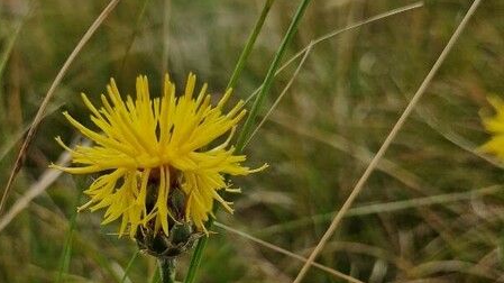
Prompt: please estimate depth for the yellow flower disc florets located at (157, 157)
Report lengths in m.
Response: 0.288

